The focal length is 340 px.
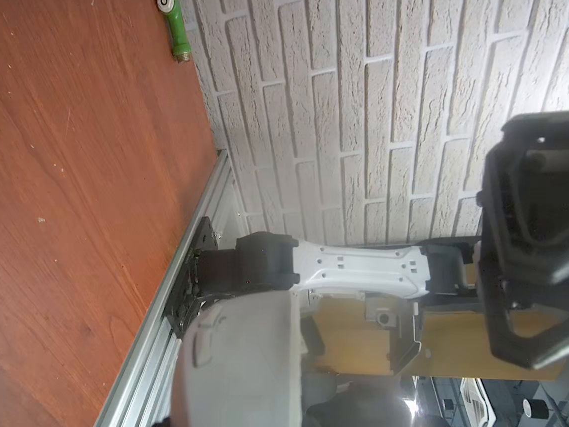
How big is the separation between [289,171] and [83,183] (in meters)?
0.484

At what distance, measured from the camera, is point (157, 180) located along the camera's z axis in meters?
0.407

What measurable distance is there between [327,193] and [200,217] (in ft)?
1.045

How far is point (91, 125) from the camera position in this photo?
0.968ft

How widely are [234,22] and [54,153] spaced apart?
16.85 inches

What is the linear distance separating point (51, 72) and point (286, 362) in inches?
11.57

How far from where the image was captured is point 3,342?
0.187m

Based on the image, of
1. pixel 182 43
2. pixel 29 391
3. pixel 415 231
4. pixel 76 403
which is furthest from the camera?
pixel 415 231

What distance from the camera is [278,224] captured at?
80.3 cm

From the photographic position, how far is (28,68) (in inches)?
9.13

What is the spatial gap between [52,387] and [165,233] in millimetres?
218

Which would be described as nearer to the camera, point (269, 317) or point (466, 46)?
point (269, 317)

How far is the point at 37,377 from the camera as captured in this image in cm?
20.8

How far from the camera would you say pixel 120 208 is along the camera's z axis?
326 mm

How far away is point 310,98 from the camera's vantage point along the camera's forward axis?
0.641 m

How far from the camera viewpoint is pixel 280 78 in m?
0.624

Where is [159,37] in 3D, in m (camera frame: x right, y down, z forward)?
(-0.170, -0.220, 0.450)

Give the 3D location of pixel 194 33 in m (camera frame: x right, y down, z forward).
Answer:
(-0.160, -0.289, 0.588)

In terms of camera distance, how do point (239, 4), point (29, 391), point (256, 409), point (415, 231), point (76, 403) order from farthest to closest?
point (415, 231) > point (239, 4) > point (76, 403) > point (29, 391) > point (256, 409)

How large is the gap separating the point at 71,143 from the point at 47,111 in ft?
0.097

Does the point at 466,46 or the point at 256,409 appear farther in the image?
the point at 466,46

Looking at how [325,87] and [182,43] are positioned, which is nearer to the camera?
[182,43]

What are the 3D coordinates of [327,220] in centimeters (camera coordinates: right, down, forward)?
(8.9, 2.0, 78.2)
